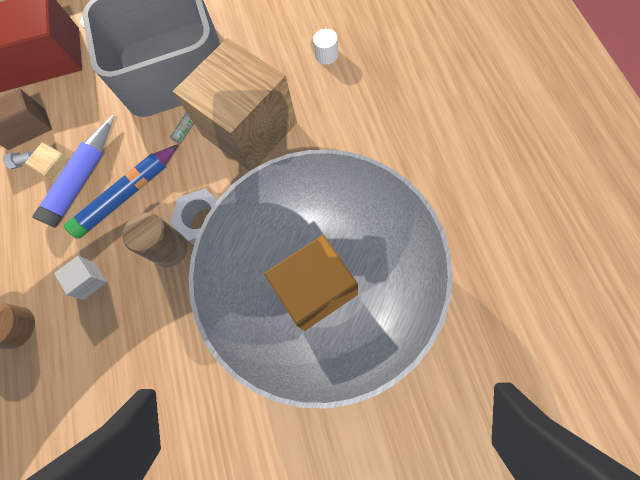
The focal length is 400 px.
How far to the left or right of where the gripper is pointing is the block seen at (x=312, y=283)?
0.7 cm left.
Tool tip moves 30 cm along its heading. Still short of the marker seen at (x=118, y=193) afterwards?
Nope.
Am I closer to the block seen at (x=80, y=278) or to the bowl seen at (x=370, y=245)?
The bowl.
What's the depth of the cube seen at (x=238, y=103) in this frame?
Roughly 29.5 cm.
